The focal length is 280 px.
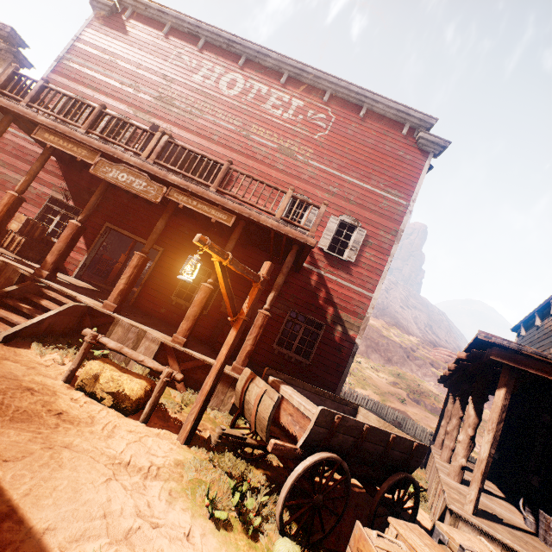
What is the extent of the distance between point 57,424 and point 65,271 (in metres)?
8.20

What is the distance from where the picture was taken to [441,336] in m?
67.8

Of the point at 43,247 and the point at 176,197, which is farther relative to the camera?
the point at 43,247

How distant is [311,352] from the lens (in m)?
9.70

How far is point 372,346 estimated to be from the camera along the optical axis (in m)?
45.1

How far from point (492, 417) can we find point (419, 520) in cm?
318

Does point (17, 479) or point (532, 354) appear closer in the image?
point (17, 479)

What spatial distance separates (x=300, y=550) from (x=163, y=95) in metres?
14.5

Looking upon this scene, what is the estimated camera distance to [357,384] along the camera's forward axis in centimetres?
2716

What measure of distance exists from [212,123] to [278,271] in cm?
675

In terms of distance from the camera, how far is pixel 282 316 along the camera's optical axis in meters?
9.88

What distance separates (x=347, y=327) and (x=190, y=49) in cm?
1347

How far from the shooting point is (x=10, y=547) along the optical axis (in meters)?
2.04

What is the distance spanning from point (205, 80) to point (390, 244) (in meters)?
10.3

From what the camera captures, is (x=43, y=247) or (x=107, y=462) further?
(x=43, y=247)

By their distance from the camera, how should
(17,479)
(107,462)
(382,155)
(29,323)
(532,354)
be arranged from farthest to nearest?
(382,155)
(29,323)
(532,354)
(107,462)
(17,479)

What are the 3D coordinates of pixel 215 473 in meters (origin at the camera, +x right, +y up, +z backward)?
(-0.91, -2.96, -4.13)

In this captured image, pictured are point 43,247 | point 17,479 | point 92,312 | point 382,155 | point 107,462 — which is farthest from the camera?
point 382,155

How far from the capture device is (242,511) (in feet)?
11.4

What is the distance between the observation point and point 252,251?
10.3 m

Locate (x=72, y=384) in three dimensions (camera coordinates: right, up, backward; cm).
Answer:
(-352, -188, -479)

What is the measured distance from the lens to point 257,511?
3.64 m

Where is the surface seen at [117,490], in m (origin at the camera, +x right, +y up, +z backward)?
(-1.73, -2.34, -3.01)
